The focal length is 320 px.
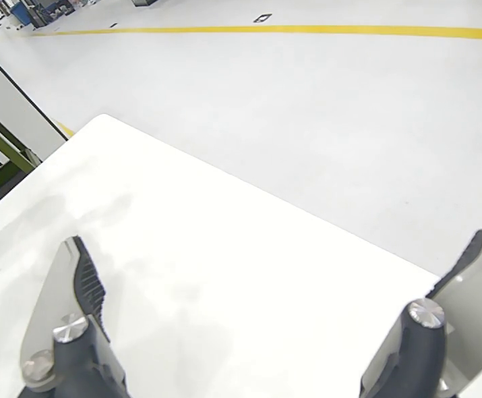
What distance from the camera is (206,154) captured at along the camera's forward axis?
59.16 inches

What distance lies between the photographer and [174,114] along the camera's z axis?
1.823 meters

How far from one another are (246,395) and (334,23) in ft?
6.634

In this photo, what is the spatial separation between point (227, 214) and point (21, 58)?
4092 mm

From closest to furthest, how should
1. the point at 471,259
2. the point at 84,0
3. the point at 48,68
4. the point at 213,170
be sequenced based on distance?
the point at 471,259, the point at 213,170, the point at 48,68, the point at 84,0

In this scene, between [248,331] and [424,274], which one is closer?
[424,274]

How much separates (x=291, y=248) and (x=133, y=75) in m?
2.290

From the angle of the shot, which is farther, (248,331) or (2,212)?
(2,212)

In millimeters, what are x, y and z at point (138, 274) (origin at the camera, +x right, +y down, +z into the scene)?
(-127, 92, 406)

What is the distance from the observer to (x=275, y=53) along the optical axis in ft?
6.147

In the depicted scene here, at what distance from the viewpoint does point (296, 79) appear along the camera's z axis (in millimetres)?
1637

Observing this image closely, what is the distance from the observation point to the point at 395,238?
933 mm

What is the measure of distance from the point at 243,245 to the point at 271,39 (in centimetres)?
191.6

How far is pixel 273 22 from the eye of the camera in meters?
2.061

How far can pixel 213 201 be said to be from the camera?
43.0 cm

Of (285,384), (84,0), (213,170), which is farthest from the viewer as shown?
(84,0)

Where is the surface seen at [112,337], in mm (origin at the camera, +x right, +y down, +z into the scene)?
(-146, 155, 363)

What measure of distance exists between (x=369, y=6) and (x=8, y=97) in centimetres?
190.8

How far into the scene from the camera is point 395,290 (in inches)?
10.32

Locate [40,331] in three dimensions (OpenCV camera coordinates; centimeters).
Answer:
(-5.2, 3.4, 8.3)

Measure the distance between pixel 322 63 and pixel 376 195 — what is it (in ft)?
3.008

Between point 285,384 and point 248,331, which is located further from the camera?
point 248,331

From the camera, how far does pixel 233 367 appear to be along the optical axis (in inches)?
11.18
